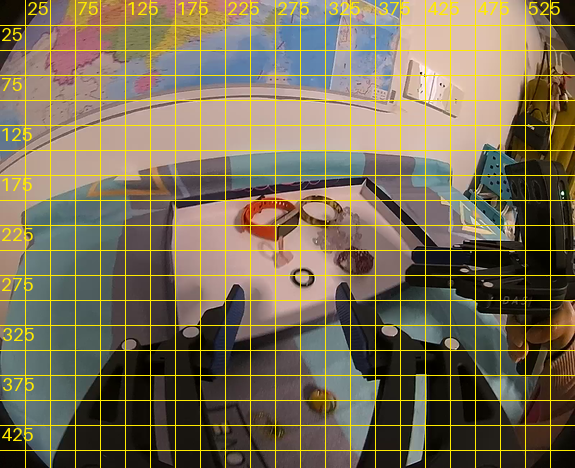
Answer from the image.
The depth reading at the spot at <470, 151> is 22 inches.
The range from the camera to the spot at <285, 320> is 7 inches.
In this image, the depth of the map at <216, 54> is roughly 8 inches.
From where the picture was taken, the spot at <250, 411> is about 5 inches away.
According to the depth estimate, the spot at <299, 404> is 5 inches from the camera.
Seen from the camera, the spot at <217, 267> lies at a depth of 9 inches.
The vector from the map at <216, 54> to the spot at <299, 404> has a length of 15 inches.
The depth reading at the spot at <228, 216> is 11 inches.
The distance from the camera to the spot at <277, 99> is 11 inches.
